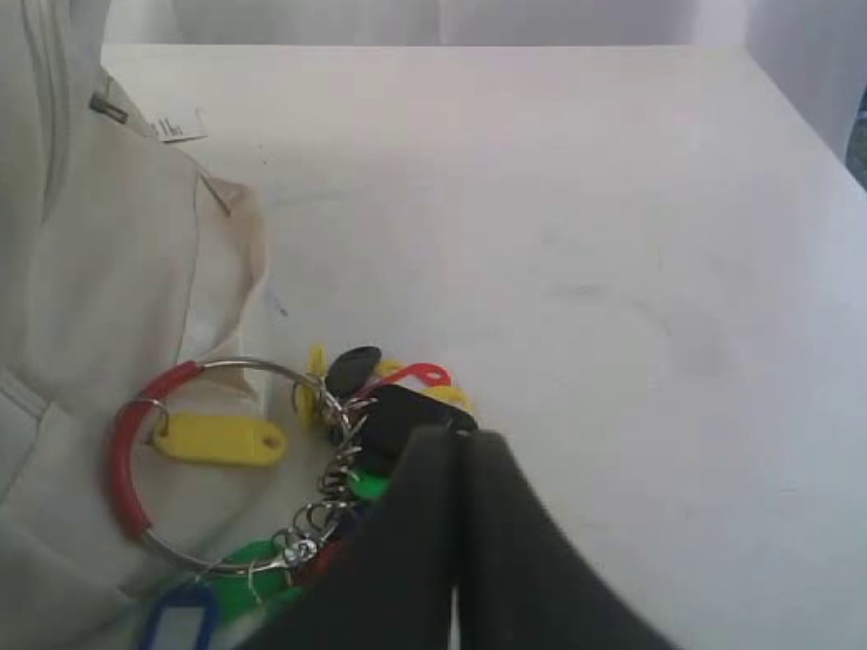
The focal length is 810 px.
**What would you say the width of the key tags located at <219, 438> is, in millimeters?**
I'd estimate 19 mm.

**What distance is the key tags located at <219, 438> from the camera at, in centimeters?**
It's roughly 31.9 cm from the lens.

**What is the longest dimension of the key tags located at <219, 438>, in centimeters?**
It's about 5.0 cm long.

